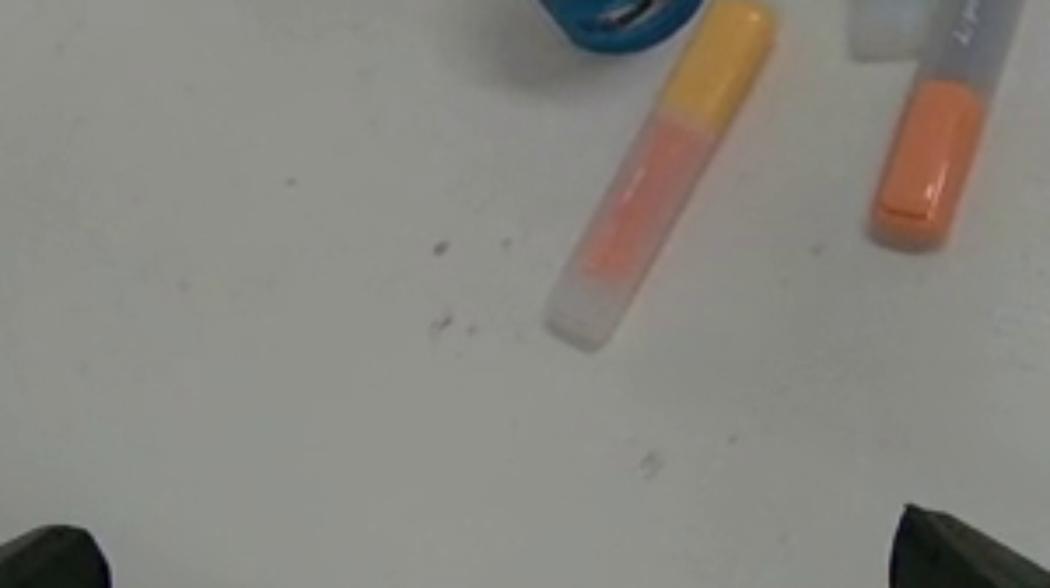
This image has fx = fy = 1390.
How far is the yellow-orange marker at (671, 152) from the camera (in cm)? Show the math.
Actual size ~ 12.2 cm
Edges: (568, 341), (755, 0)
Size in the image = sqrt((755 - 568)**2 + (341 - 0)**2) = 389 px
Distance from the camera = focal length * actual size / size in the image = 1390 * 12.2 / 389 = 43.6 cm
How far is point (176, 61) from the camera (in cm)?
53.7
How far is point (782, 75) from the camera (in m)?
0.439
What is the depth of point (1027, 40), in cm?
41.2
